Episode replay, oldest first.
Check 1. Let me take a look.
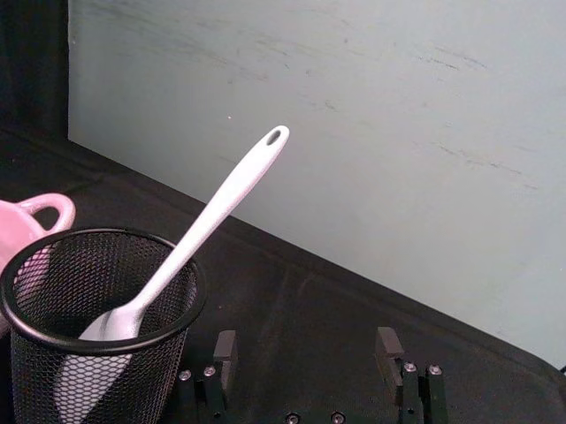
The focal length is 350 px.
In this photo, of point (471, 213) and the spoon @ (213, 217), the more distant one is point (471, 213).
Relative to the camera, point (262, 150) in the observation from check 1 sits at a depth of 196 mm.
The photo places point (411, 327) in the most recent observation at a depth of 366 mm.
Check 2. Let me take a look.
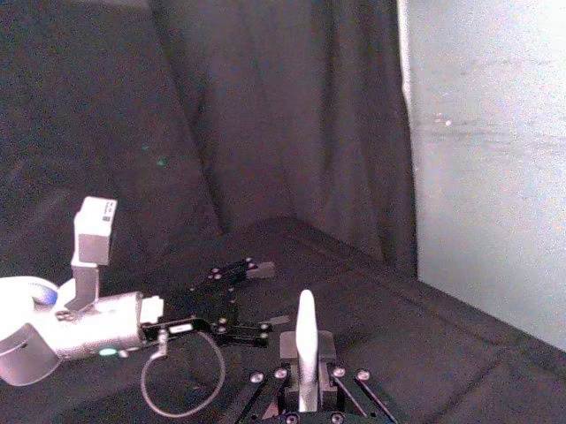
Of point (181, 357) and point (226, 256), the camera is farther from point (226, 256).
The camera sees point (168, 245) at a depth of 819 mm.
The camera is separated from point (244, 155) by 815 mm.
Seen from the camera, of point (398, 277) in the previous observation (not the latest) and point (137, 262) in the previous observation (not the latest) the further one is point (398, 277) in the previous observation (not the latest).
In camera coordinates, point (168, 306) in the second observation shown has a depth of 373 mm.
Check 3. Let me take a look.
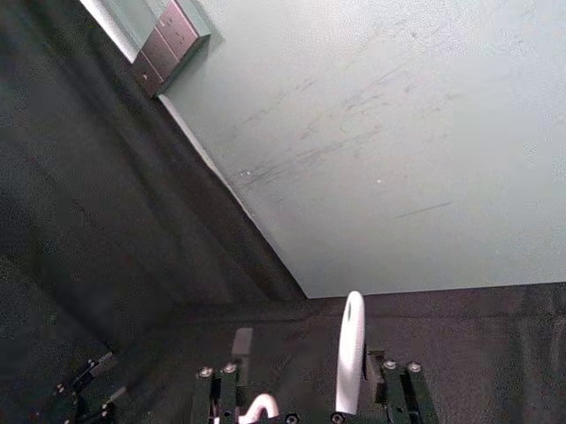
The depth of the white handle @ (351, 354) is 176 mm.
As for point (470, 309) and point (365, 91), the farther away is point (365, 91).
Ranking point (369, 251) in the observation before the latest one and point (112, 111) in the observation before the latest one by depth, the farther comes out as point (369, 251) in the observation before the latest one.
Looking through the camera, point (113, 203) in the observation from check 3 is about 881 mm away.
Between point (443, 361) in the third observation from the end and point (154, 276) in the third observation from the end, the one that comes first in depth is point (154, 276) in the third observation from the end.
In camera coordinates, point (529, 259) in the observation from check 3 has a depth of 636 mm.
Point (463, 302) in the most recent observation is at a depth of 345 mm.
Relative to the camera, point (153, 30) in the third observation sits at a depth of 753 mm.
